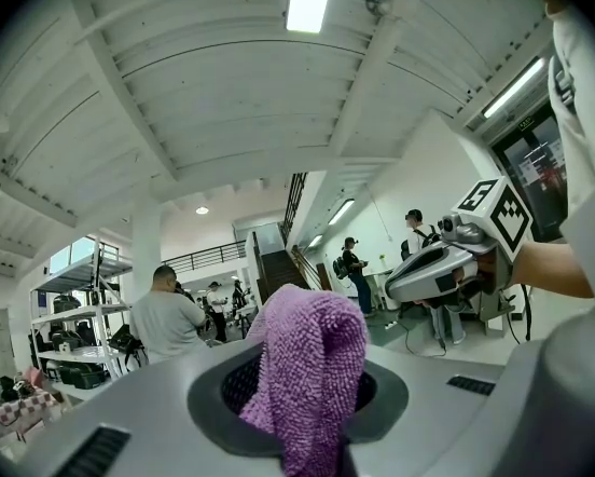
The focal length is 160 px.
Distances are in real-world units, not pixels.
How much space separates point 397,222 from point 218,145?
9.770 feet

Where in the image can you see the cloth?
(307,382)

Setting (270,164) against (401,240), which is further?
(401,240)

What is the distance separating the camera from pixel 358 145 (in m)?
2.092

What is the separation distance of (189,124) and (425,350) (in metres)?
3.492

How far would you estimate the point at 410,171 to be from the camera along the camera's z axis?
2.198 meters

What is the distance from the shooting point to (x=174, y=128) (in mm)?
1158

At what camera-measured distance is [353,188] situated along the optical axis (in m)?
3.388

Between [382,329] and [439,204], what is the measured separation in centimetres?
195.2

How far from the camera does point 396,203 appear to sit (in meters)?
2.635

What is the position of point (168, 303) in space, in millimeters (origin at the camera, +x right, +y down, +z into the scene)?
(-934, 452, 931)

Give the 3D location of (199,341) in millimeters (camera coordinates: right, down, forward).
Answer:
(-778, 799, 1018)

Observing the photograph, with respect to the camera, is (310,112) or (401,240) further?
(401,240)

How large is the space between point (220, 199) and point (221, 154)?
5867mm

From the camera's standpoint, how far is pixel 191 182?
160.0 cm

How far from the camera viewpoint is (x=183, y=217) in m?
6.383

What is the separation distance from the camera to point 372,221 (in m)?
3.360

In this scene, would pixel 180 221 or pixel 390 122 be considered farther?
pixel 180 221
